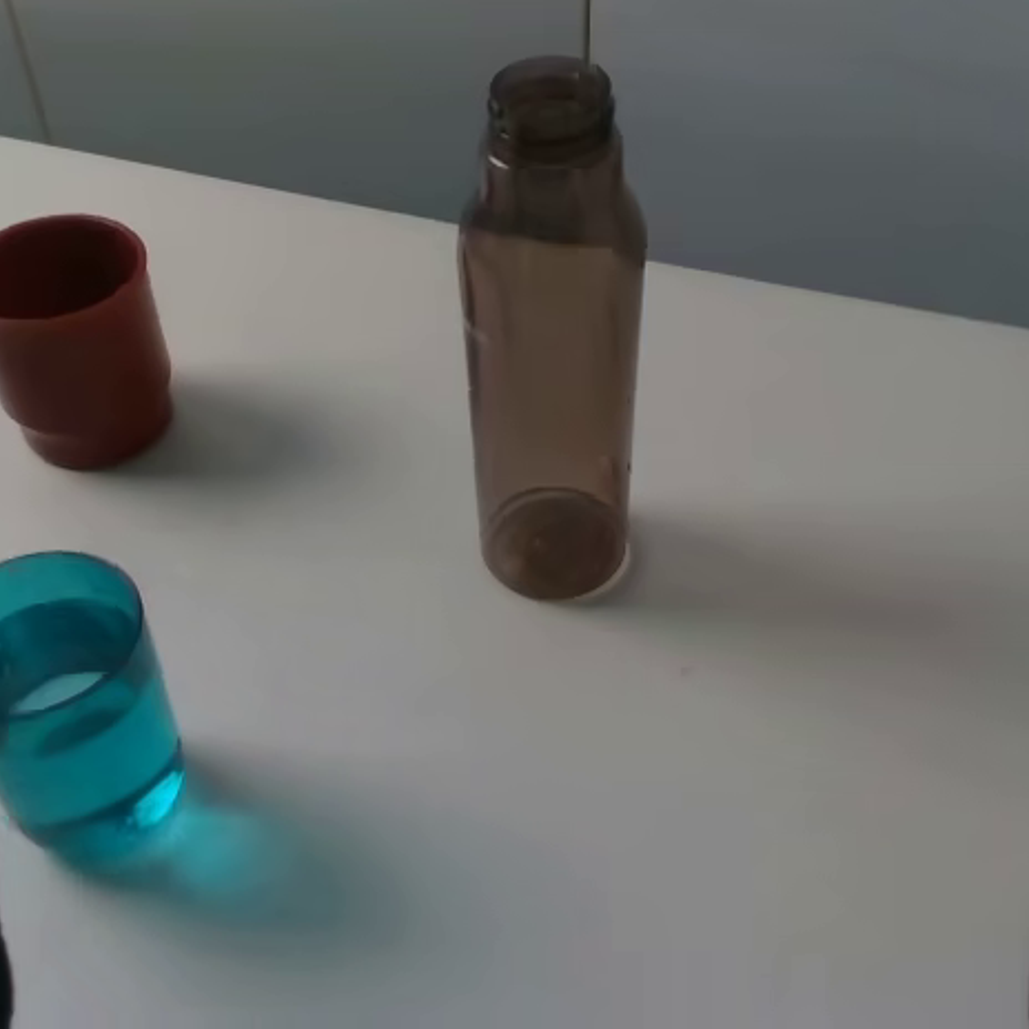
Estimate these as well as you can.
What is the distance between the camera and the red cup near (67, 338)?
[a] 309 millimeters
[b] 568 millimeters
b
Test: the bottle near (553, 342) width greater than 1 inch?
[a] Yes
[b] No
a
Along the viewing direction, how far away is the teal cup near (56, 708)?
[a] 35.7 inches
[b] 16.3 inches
b
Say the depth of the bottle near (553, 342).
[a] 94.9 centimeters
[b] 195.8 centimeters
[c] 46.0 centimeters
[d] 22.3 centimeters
c
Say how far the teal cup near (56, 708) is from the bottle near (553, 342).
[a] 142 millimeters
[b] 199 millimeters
b
